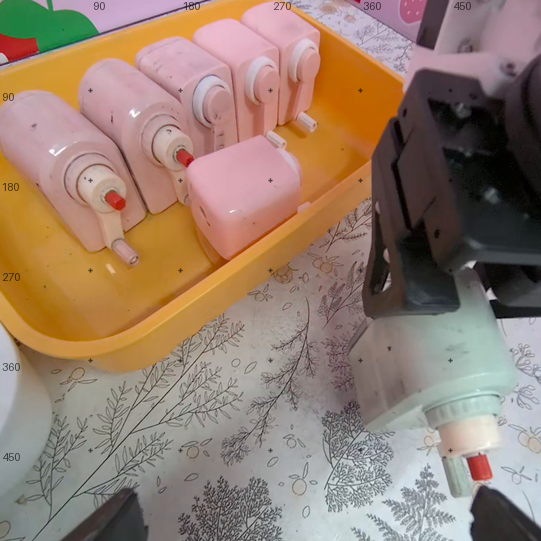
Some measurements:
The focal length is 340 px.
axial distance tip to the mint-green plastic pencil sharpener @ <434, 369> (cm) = 4.2
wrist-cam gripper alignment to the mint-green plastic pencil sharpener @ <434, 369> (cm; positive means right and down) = (4.6, -0.9)
